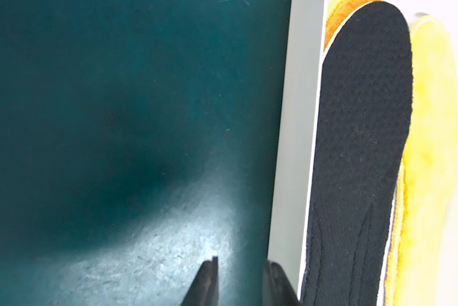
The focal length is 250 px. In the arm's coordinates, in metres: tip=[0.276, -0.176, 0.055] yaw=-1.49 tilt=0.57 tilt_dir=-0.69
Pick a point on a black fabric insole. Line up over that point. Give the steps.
Black fabric insole: pixel (366, 75)
Where the gripper would land: (210, 229)
Error right in the picture ≈ 0.091 m
Error up in the picture ≈ 0.079 m
Picture right, in the arm's axes = (cos(yaw), sin(yaw)) = (cos(-1.49), sin(-1.49)) = (0.081, -0.997)
Picture up, in the arm's axes = (-sin(yaw), cos(yaw)) = (0.997, 0.081)
Move = error right × picture right + error up × picture up = 0.091 × (0.081, -0.997) + 0.079 × (0.997, 0.081) = (0.086, -0.084) m
New position = tip + move = (0.276, -0.176) + (0.086, -0.084) = (0.362, -0.260) m
Distance to move = √(0.086² + (-0.084)²) = 0.120 m
Lined up already (within 0.02 m)? 0.120 ≥ 0.02, so no
